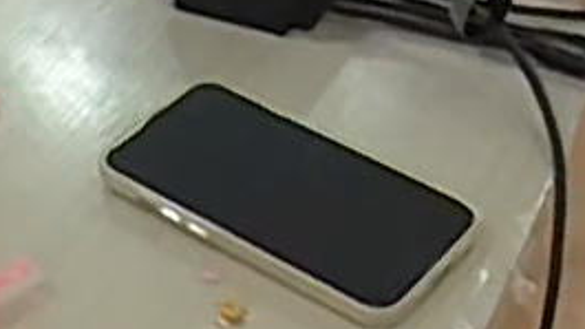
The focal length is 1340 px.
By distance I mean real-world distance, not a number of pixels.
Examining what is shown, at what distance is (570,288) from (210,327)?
1.001 m

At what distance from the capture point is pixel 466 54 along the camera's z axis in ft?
1.963

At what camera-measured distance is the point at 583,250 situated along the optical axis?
147.1cm

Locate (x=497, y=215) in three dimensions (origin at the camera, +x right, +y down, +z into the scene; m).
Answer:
(0.081, 0.020, 0.525)

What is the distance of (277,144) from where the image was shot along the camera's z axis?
1.818 ft

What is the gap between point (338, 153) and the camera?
54.6 centimetres

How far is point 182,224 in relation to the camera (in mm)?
521

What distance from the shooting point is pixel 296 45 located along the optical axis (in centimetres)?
61.8

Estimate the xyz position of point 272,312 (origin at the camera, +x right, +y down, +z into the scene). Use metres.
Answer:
(-0.007, 0.054, 0.491)

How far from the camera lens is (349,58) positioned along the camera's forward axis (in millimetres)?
612

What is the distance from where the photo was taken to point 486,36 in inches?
23.44

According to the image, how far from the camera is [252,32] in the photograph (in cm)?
61.9

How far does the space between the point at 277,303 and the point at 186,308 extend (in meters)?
0.034

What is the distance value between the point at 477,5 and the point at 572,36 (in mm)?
46

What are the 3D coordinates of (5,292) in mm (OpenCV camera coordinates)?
(-104, 47, 491)
